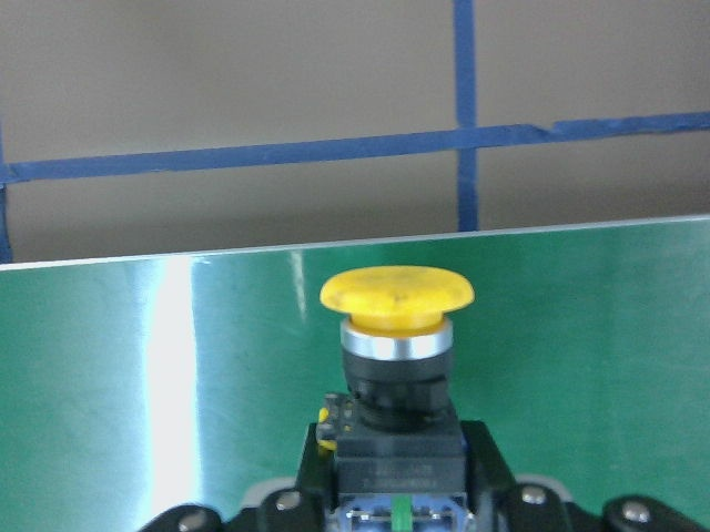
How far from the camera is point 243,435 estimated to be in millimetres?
202

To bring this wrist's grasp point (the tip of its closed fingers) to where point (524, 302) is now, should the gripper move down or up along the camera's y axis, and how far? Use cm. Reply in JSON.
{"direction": "up", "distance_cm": 4.4}

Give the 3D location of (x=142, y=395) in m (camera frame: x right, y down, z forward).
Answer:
(-0.084, 0.051, 0.203)

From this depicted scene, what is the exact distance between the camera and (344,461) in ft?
0.43

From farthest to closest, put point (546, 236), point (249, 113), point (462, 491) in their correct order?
point (249, 113), point (546, 236), point (462, 491)

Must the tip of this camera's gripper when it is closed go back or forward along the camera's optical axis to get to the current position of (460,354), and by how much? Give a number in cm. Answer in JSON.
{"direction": "forward", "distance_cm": 3.5}

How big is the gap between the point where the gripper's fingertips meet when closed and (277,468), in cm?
6.4

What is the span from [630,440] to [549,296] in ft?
0.21

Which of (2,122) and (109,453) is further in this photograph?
(2,122)

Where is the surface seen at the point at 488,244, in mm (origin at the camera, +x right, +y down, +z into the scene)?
(48, -8, 189)

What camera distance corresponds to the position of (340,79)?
255 mm

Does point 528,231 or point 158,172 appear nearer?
point 528,231

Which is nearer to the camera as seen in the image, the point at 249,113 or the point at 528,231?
the point at 528,231

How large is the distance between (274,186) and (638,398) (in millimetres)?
186

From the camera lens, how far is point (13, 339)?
0.20 metres

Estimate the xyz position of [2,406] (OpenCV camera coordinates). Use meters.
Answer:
(-0.143, 0.057, 0.206)

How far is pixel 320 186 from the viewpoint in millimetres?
261

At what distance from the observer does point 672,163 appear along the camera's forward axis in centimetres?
25.0

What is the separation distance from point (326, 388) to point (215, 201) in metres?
0.12

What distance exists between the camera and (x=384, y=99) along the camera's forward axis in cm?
25.5

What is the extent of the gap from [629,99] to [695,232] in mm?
94

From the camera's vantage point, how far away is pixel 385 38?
25.2cm

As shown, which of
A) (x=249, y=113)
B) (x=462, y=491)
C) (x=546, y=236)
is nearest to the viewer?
(x=462, y=491)

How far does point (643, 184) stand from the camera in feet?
0.83

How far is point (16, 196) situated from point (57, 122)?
0.04m

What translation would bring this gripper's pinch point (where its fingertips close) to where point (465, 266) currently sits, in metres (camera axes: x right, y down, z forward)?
(0.028, -0.057, 0.031)

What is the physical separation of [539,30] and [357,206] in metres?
0.12
